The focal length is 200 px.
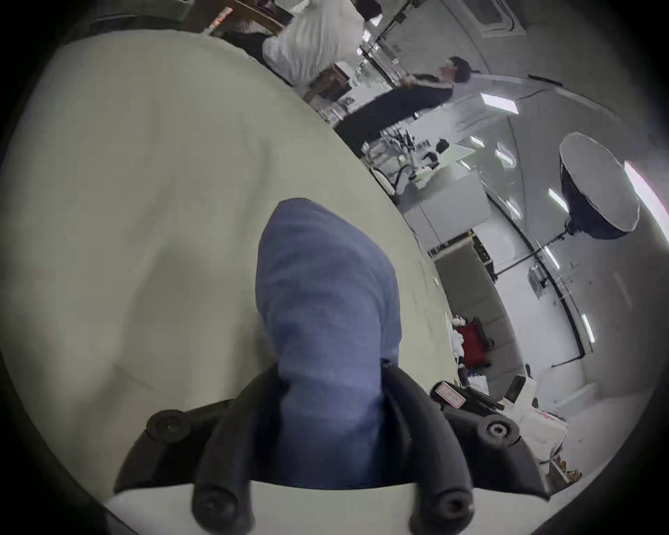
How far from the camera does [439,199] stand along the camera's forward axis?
9.661 ft

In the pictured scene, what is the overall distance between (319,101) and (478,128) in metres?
4.865

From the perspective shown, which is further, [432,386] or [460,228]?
[460,228]

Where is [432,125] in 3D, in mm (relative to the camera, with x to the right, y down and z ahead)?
(2791, -4063, 4259)

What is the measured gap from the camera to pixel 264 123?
0.300 meters

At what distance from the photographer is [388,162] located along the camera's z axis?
333.3 centimetres

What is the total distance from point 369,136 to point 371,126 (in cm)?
8.9

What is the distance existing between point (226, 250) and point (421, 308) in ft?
1.833

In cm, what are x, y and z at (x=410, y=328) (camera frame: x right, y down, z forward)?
(16.8, 13.4, 40.9)

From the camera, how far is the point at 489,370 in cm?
78.1

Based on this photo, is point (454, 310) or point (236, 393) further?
point (454, 310)

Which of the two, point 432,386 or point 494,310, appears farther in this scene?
point 494,310

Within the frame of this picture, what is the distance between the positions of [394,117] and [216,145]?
1.669 meters

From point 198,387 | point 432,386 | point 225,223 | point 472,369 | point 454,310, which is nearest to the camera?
point 198,387

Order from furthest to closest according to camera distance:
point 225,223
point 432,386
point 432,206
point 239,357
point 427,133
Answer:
point 427,133
point 432,206
point 432,386
point 225,223
point 239,357

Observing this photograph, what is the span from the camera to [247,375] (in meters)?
0.114

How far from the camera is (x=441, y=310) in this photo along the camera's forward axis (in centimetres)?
87.1

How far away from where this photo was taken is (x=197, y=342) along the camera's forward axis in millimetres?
99

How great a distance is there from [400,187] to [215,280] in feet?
10.897

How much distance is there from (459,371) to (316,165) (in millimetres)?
984

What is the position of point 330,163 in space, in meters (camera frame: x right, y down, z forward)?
(-0.011, -0.282, 0.486)

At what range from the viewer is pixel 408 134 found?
225.8 centimetres

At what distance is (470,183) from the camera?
103.67 inches
